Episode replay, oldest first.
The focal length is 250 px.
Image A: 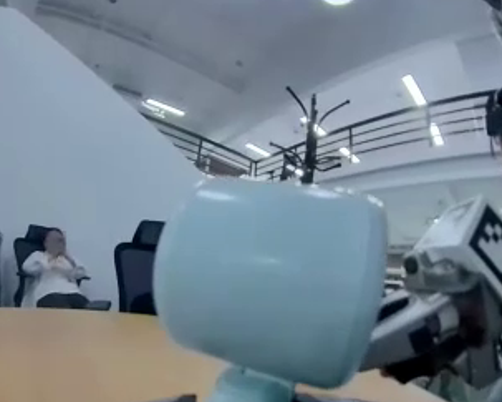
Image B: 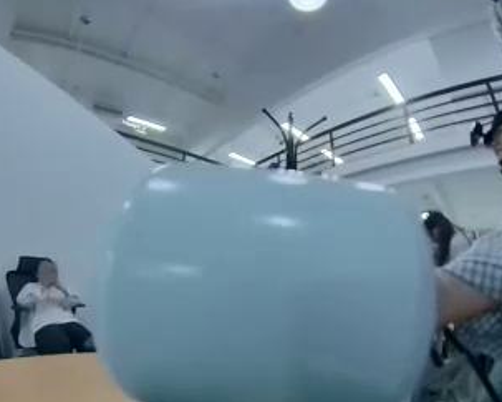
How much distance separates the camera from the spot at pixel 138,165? 2.73 m
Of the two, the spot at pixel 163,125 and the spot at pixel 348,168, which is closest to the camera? the spot at pixel 348,168
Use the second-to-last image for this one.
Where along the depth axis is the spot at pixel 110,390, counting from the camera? 0.20 m
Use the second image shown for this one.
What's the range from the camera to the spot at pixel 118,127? 5.93 m
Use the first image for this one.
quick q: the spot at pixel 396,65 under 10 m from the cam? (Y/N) Y
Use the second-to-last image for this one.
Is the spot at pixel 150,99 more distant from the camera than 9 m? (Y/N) N
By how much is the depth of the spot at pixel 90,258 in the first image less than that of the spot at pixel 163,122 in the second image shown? 4.37 m
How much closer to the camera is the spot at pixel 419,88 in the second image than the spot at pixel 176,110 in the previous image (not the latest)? 1.88 m
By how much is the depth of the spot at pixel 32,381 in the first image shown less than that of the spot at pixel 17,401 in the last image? 0.07 m
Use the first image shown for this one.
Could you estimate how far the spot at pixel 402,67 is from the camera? 4.35 m
